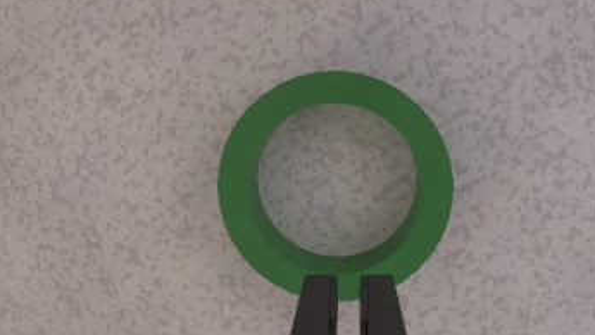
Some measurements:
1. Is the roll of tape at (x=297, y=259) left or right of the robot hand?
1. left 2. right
1
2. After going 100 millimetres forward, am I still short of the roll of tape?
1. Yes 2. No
2
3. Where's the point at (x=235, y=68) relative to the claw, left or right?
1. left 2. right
1
